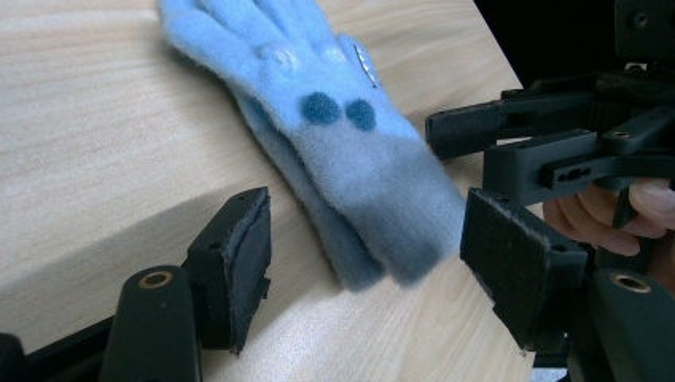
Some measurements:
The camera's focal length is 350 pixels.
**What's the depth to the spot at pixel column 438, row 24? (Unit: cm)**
27.5

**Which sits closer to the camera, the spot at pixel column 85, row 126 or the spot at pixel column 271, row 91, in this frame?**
spot at pixel column 85, row 126

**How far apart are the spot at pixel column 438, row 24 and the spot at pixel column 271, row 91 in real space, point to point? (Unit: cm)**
21.8

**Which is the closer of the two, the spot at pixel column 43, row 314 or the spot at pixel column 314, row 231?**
spot at pixel column 43, row 314

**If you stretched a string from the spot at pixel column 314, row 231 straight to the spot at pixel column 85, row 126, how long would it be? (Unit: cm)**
7.6

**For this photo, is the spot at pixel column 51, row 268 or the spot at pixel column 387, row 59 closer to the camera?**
spot at pixel column 51, row 268

